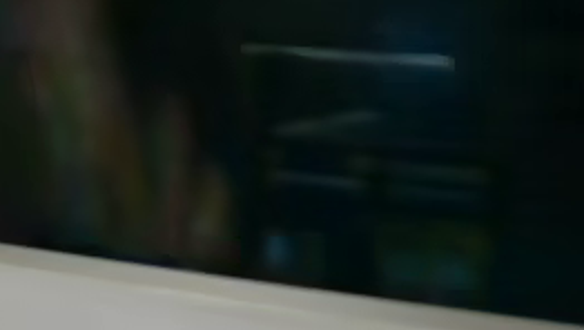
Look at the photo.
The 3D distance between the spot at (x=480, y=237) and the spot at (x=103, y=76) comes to 0.433 meters.
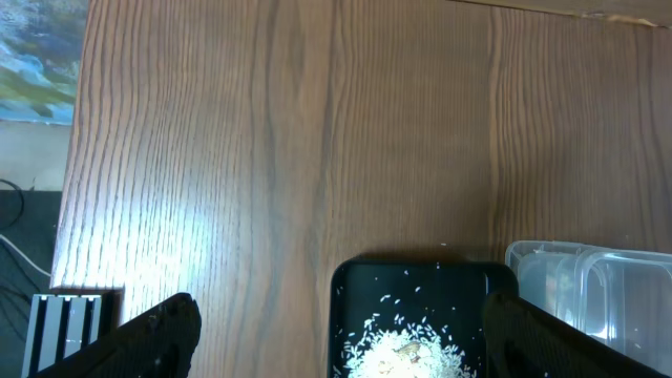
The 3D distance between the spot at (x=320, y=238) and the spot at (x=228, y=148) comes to 0.137 meters.
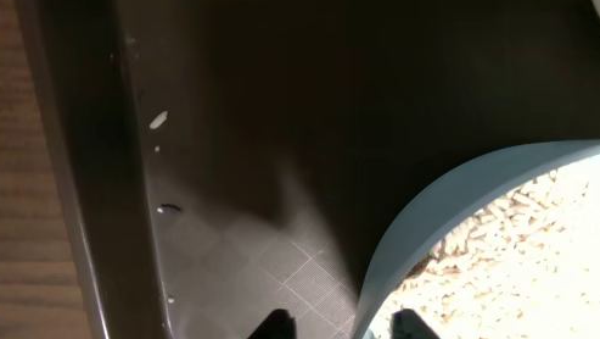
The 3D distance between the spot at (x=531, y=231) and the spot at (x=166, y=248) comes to 0.107 meters.
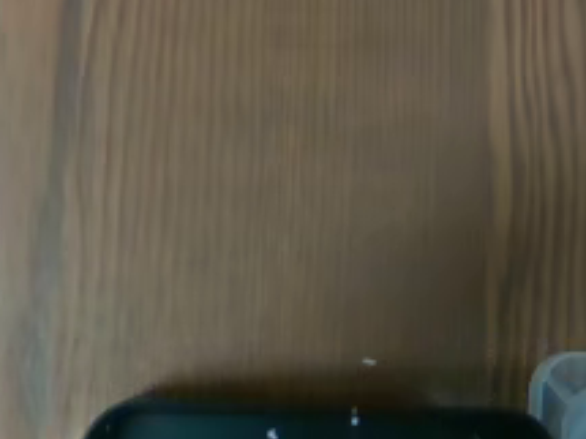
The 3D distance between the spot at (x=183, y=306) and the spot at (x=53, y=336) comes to 0.056 meters.
